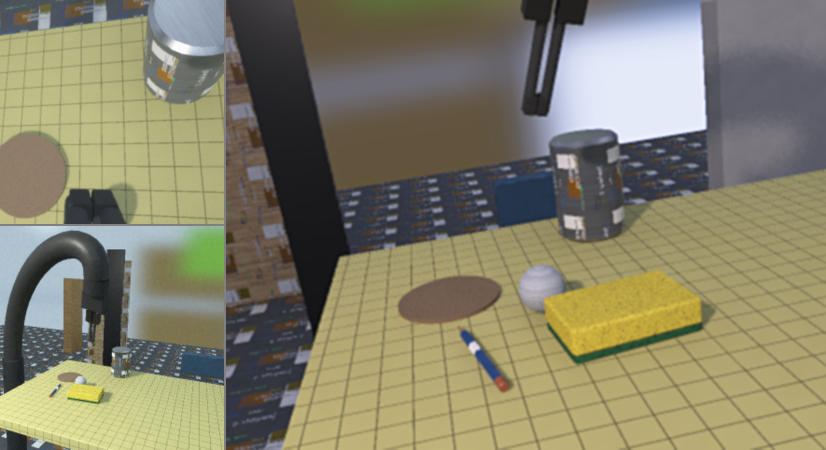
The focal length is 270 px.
Straight-line distance, the can at pixel (198, 29) to point (19, 144): 210 mm.
Straight-line distance, the coaster at pixel (27, 176) to point (95, 119): 100 mm.
Straight-line distance, point (155, 145) to point (150, 41): 113 mm.
How much farther the coaster at pixel (27, 176) is than the can at pixel (198, 29) from the camera: 82 mm.
The camera depth at point (19, 144) is 292 mm.
The camera sees point (155, 145) at a depth of 287 mm.
The range from the camera to point (150, 41) is 221 mm.
In this image, the depth of point (213, 115) is roughly 293 mm.
